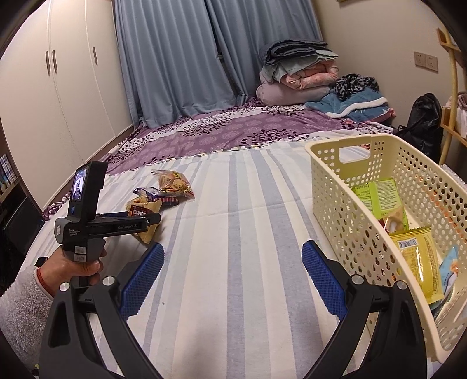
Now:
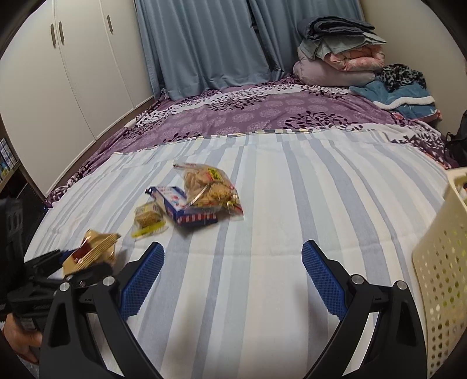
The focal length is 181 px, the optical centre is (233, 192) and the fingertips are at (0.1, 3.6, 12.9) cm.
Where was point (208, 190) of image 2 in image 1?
[171, 183]
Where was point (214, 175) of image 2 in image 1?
[176, 175]
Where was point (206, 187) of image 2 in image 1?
[170, 181]
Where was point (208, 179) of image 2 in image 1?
[172, 177]
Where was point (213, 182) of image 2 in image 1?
[175, 178]
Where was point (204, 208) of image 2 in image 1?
[169, 193]
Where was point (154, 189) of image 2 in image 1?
[140, 188]
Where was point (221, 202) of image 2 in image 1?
[180, 190]
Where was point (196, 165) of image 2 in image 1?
[166, 171]
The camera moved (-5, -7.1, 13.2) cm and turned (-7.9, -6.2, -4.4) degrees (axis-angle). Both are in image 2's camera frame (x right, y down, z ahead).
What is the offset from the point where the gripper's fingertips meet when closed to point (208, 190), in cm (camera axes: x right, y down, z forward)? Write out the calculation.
Match in image 1: (171, 183)
Lens distortion: small
Corrected for the turn = (171, 183) rotated by (7.9, 6.2, 4.4) degrees = (193, 154)
Shift in y = 154 - 190 = -36 px
Pixels from centre = 154 - 192 = -38 px
Depth = (focal length * move down - pixels from centre * move ahead) / shift = (181 * (-7.1) - (-38) * 13.2) / (-36) = (-1285.1 - (-501.6)) / (-36) = -783.5 / (-36) = 21.8 cm
Right of the camera = (x - centre x) * depth / focal length = (208 - 233) * 21.8 / 181 = -3.0 cm
Down from the camera = (y - centre y) * depth / focal length = (190 - 192) * 21.8 / 181 = -0.2 cm
Offset = (right, down, depth) - fingertips = (-3.0, -0.2, 21.8) - (0.1, 3.6, 12.9) = (-3.1, -3.8, 8.9) cm
Between the fingers? no
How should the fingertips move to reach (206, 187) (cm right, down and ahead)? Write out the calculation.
Match in image 1: (170, 181)
Lens distortion: small
Corrected for the turn = (170, 181) rotated by (7.9, 6.2, 4.4) degrees = (192, 152)
Shift in y = 152 - 187 = -35 px
Pixels from centre = 152 - 192 = -40 px
Depth = (focal length * move down - pixels from centre * move ahead) / shift = (181 * (-7.1) - (-40) * 13.2) / (-35) = (-1285.1 - (-528)) / (-35) = -757.1 / (-35) = 21.6 cm
Right of the camera = (x - centre x) * depth / focal length = (206 - 233) * 21.6 / 181 = -3.2 cm
Down from the camera = (y - centre y) * depth / focal length = (187 - 192) * 21.6 / 181 = -0.6 cm
Offset = (right, down, depth) - fingertips = (-3.2, -0.6, 21.6) - (0.1, 3.6, 12.9) = (-3.3, -4.2, 8.7) cm
Between the fingers? no
